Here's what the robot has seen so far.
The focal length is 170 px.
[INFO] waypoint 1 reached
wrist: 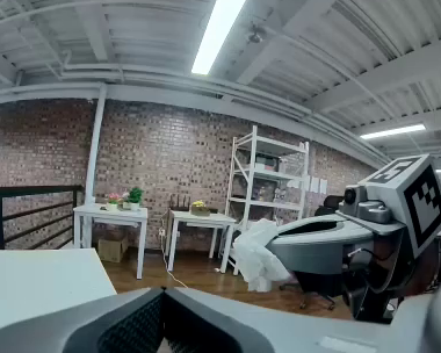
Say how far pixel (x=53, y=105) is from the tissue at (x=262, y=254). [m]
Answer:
3.46
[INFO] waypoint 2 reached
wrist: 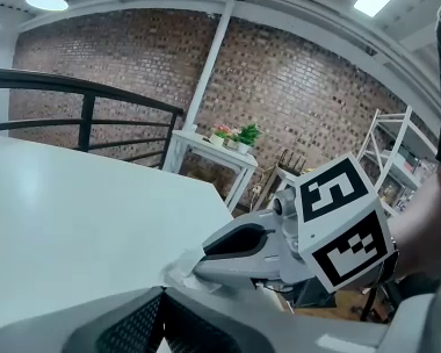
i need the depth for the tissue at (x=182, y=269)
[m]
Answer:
0.18
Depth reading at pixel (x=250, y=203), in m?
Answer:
2.51
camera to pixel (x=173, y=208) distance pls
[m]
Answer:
0.34
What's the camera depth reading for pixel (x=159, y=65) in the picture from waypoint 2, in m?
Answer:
2.25
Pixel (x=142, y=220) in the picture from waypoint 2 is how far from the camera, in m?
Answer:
0.26
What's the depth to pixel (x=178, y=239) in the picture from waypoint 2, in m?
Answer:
0.26
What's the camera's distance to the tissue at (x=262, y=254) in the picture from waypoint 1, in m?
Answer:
0.14
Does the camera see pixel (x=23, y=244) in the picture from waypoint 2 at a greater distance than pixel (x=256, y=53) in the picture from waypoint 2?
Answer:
no
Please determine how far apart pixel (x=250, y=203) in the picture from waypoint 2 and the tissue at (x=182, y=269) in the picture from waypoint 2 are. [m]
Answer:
2.39
